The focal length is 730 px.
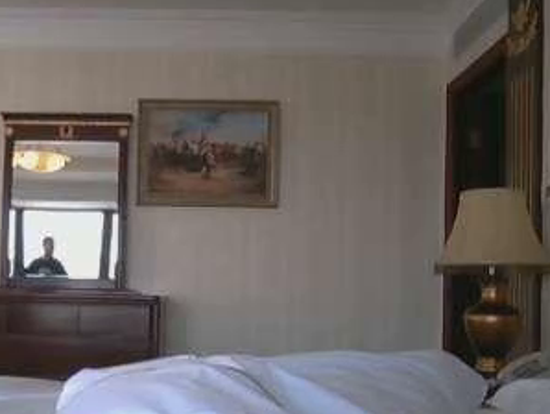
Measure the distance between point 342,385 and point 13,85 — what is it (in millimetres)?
3426

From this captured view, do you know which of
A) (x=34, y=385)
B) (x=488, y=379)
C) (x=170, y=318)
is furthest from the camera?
(x=170, y=318)

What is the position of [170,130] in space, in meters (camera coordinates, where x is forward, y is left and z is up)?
(4.114, 0.593, 0.429)

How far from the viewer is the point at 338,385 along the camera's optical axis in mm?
1201

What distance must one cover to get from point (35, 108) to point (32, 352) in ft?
4.69

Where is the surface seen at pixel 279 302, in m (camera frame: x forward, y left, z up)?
(4.069, -0.020, -0.533)

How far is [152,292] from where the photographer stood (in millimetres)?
4008

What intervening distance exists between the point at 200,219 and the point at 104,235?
54.5cm

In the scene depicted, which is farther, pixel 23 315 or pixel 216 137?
pixel 216 137

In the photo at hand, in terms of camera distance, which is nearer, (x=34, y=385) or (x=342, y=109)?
(x=34, y=385)

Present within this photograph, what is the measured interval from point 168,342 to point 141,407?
331.3cm

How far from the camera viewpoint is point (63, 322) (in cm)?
347.4

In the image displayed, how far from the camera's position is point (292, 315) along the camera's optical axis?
4.07 metres

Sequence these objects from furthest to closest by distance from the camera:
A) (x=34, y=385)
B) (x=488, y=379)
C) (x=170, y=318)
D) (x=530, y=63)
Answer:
(x=170, y=318) > (x=530, y=63) > (x=488, y=379) > (x=34, y=385)

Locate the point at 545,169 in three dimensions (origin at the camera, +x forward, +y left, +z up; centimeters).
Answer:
(301.4, -105.0, 14.2)

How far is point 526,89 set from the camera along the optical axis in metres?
3.19

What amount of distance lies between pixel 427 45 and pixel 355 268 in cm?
132.7

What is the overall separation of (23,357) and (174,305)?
2.983 ft

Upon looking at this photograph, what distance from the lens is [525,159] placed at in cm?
317.8

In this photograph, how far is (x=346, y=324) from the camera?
408.8 cm

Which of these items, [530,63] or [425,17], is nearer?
[530,63]

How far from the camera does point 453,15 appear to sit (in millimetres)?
4179

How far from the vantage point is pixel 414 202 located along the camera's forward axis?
4210 millimetres
